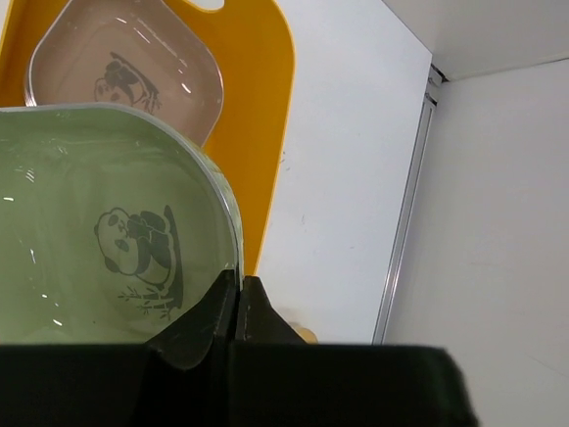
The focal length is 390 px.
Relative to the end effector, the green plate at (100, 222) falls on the left.
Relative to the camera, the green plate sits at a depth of 6.9 in.
